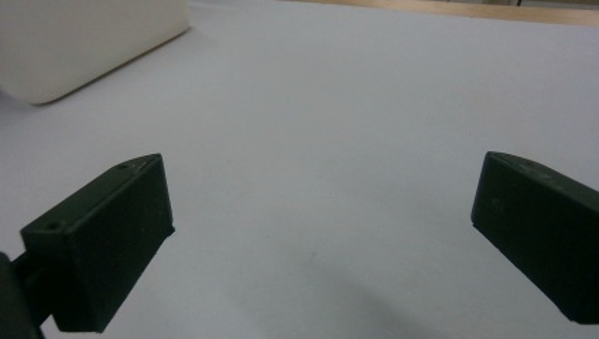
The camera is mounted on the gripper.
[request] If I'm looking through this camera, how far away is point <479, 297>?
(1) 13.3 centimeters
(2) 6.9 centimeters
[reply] 1
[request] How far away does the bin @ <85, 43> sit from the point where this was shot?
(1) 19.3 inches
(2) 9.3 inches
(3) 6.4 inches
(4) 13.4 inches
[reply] 4
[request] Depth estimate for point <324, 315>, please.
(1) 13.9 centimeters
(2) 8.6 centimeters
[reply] 1
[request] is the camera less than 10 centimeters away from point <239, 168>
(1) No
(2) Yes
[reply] 1
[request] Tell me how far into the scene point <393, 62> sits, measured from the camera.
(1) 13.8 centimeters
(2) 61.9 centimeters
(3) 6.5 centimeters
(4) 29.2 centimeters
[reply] 4
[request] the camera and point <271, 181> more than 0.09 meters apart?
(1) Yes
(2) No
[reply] 1
